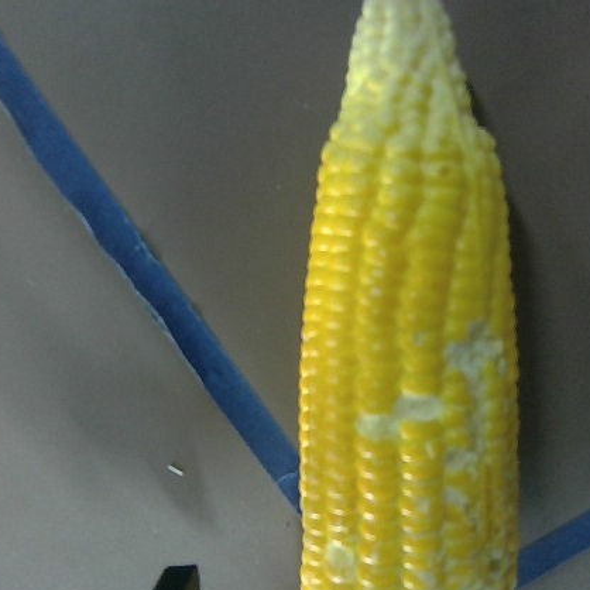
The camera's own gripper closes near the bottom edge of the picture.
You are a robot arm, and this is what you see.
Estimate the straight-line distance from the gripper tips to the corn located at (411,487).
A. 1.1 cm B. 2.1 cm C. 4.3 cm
C
